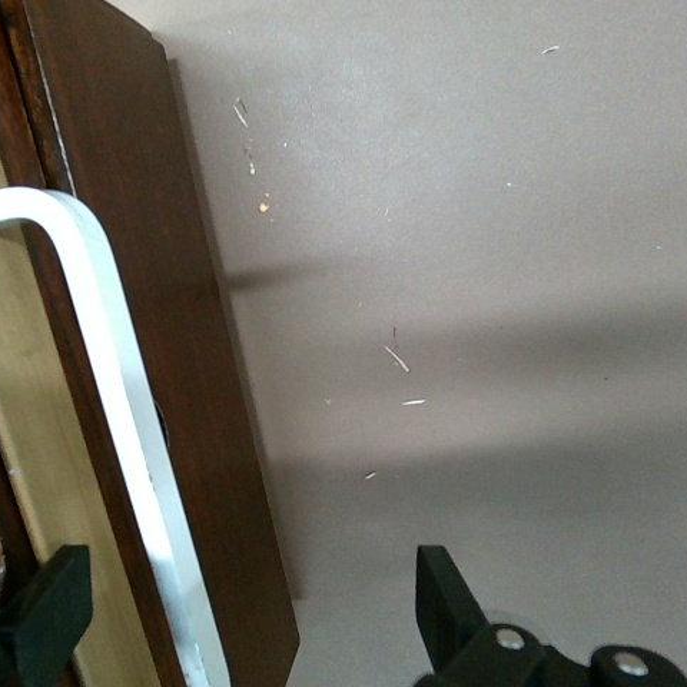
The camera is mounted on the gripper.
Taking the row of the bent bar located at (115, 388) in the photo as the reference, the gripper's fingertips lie below it.
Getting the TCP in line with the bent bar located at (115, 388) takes 1.3 in to the left and 2.2 in up.
